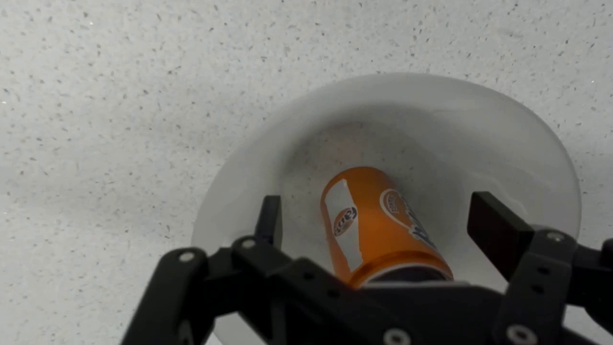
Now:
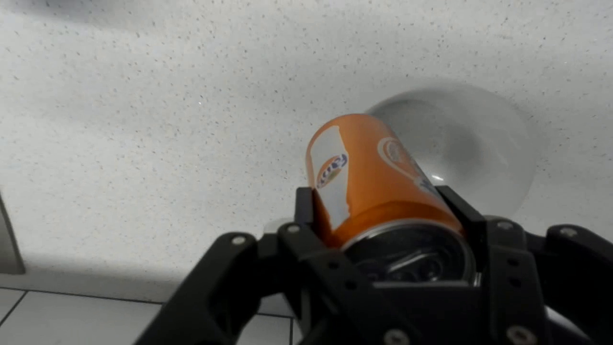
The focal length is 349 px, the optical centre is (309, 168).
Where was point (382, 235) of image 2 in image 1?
moved
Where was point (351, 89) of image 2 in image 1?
[274, 98]
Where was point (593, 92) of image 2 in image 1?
out of view
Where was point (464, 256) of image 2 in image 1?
moved
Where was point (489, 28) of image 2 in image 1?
[490, 17]
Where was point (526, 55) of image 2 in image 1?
[539, 65]
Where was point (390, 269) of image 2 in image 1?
moved
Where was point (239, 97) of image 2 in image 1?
[78, 96]
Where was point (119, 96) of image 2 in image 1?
out of view
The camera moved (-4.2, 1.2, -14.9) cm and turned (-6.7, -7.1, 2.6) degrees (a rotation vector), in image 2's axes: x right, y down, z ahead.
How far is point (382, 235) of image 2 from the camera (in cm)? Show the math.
Same point in image 1: it moved, so can't triangulate
Estimated depth: about 12.4 cm
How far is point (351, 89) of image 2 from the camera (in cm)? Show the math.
Same point in image 1: (274, 98)
Lens distortion: small
With the camera's turn undone = (274, 98) rotated by (6.7, 7.1, -2.6) degrees = (313, 56)
Shift in x = 313 - 351 = -38 px
Pixels from centre = 313 - 309 = 4 px
Depth = (focal length * move right - pixels from centre * move ahead) / shift = (349 * (-4.2) - 4 * (-14.9)) / (-38) = (-1465.8 - (-59.6)) / (-38) = -1406.2 / (-38) = 37.0 cm
